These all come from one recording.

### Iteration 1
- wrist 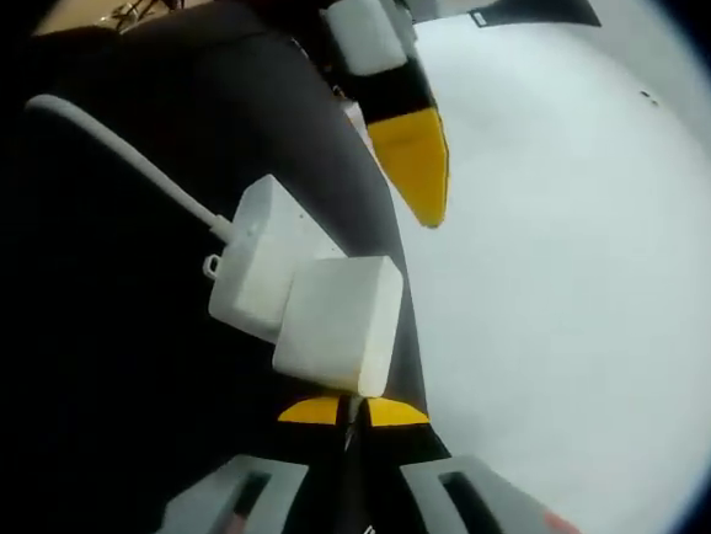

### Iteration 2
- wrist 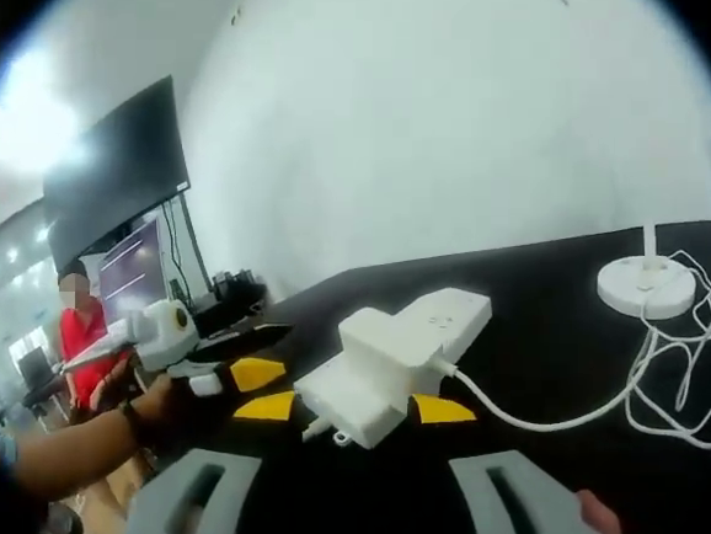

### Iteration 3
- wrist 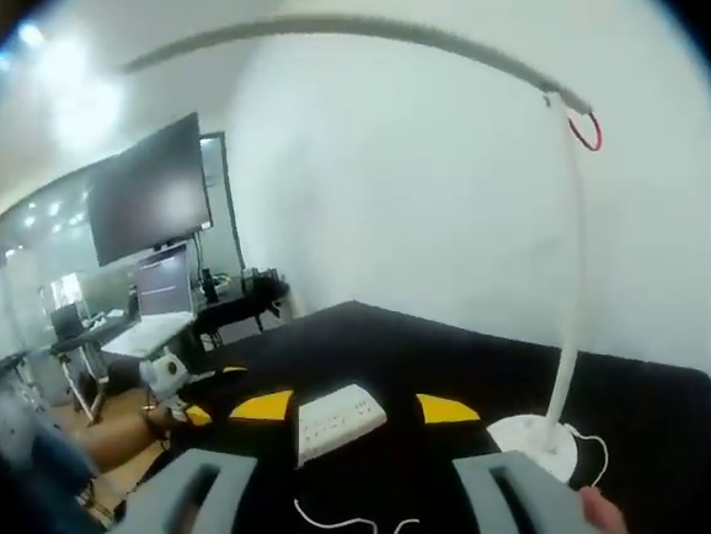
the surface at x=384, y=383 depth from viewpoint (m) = 0.45
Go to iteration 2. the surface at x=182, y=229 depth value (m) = 2.19
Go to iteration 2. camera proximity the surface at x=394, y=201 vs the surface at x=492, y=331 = surface at x=492, y=331
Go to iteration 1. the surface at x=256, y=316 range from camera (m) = 0.12
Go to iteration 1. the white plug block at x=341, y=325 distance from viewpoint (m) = 0.11
